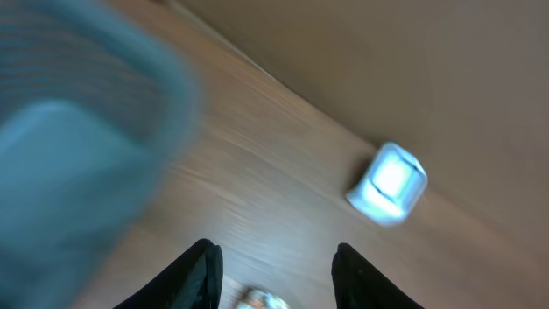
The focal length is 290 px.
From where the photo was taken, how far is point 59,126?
1.417ft

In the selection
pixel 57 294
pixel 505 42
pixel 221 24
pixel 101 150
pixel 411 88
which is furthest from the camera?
pixel 221 24

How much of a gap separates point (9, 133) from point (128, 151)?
16.0 centimetres

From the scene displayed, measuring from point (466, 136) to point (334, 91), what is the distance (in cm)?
25.3

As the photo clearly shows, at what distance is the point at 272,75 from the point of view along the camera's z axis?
0.61 metres

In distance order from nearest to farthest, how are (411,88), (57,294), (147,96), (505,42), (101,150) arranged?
1. (505,42)
2. (57,294)
3. (101,150)
4. (411,88)
5. (147,96)

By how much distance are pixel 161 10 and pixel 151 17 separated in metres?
0.03

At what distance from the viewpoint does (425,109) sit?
0.50 m

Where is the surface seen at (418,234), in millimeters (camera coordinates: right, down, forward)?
(304, 169, 598)

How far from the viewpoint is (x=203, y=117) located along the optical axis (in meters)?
0.54

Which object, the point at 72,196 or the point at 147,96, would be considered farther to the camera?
the point at 147,96

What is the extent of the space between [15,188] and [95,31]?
30.5cm

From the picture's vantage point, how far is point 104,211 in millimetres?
417

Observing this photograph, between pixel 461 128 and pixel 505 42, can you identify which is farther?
pixel 461 128

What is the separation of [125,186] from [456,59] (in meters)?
0.52

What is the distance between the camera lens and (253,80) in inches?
23.25

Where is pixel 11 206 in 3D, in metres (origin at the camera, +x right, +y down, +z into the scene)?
(-0.361, 0.071, 0.387)

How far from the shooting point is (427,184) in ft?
2.12

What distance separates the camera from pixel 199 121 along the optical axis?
1.745ft

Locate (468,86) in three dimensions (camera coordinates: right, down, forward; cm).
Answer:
(29.1, -10.3, 42.4)

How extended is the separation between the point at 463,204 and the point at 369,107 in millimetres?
345

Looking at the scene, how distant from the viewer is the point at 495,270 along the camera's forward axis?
24.78 inches

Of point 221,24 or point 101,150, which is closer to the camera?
point 101,150
